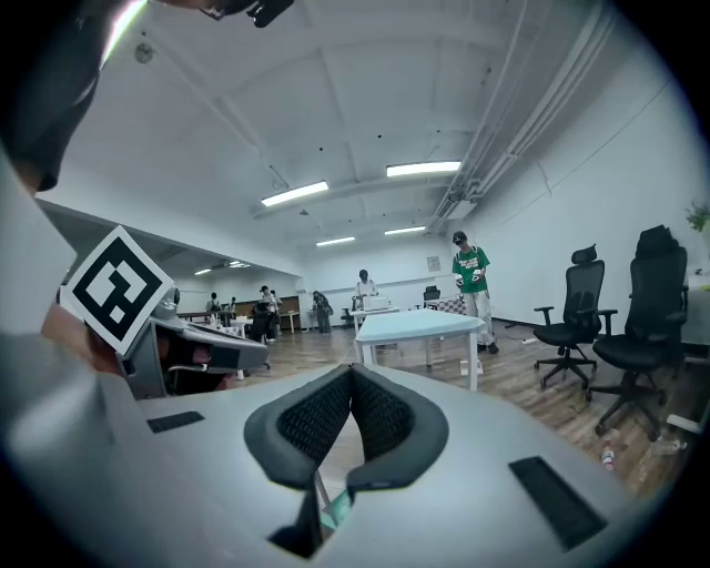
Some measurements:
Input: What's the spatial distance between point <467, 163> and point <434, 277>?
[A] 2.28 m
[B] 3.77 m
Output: B
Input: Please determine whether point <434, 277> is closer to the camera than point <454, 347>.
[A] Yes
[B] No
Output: B
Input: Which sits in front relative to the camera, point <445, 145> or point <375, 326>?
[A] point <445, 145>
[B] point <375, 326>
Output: B
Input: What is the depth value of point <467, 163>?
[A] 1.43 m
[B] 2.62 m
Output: B
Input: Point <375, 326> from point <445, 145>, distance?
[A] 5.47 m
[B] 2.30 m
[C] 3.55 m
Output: C
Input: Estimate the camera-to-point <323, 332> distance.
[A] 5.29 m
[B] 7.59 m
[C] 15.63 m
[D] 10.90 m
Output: A
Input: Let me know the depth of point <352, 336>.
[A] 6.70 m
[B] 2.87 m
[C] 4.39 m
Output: C
